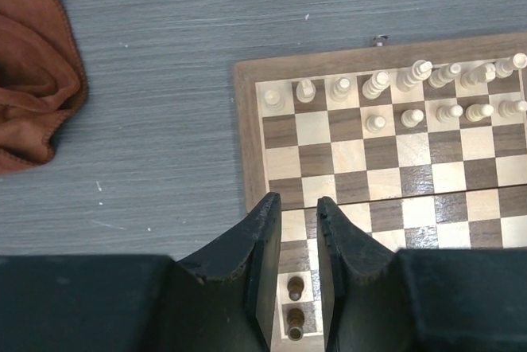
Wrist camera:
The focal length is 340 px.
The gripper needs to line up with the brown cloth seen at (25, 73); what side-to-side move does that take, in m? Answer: Estimate: 0.266 meters to the left.
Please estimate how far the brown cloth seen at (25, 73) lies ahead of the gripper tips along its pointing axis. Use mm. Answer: Still 195 millimeters.
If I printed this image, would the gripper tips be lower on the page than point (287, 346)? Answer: No.
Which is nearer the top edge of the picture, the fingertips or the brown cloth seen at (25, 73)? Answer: The brown cloth seen at (25, 73) is closer to the top edge than the fingertips.
